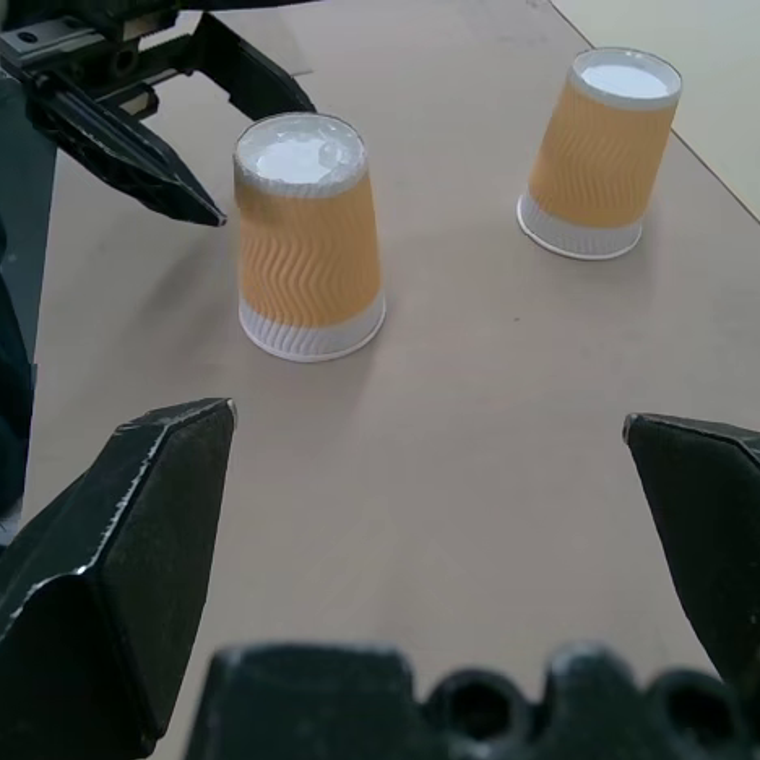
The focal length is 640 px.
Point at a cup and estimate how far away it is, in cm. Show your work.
Position in the image: (585, 198)
Edges: (544, 136), (656, 169)
Size in pixels = √((656 - 544)² + (169 - 136)²) = 117 px
Actual size ≈ 5.8 cm
Distance from the camera = focal length × actual size / size in pixels = 640 × 5.8 / 117 = 31.7 cm
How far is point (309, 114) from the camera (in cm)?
26.2
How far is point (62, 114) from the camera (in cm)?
22.2
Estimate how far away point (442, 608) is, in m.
0.237
